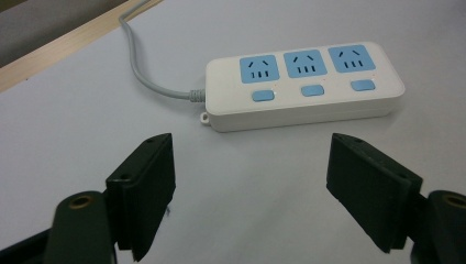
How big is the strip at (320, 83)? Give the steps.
Physical span ≈ 16.8 cm
Edge pixels: (205, 96), (398, 76)
Span in pixels = √((398 - 205)² + (96 - 76)²) = 194 px
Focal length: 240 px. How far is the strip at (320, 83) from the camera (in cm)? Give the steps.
Depth = focal length · physical span / span in pixels = 240 · 16.8 / 194 = 20.8 cm
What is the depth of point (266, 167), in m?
0.20
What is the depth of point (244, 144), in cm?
21.6
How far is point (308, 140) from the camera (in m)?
0.21
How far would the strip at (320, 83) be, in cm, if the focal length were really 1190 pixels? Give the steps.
Depth = focal length · physical span / span in pixels = 1190 · 16.8 / 194 = 103.1 cm
